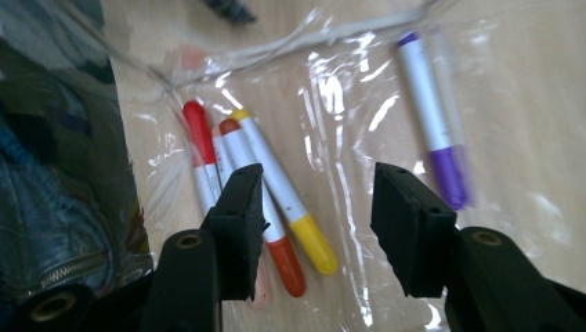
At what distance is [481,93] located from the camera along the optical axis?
0.761 ft

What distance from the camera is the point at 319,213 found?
0.226 meters

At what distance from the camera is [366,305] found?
0.227 m

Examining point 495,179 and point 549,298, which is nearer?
point 549,298

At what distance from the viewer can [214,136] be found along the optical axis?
8.45 inches

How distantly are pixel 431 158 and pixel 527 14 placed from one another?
0.457 feet

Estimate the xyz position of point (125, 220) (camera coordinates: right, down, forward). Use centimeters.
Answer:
(-16.2, 5.3, 28.9)

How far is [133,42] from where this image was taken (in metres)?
0.223

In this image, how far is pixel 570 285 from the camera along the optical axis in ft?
0.765

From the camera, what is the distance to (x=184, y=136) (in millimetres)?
223

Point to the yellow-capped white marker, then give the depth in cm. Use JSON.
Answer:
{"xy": [284, 192], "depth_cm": 21.1}

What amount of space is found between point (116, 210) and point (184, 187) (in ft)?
0.377

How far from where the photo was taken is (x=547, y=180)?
23.3cm

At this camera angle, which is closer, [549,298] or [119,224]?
[549,298]

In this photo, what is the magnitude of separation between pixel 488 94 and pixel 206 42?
0.221 meters

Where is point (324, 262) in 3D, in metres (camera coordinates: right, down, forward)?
(0.022, 0.068, 0.212)

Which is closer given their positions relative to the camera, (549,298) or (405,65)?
(549,298)

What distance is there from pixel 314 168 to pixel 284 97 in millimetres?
58
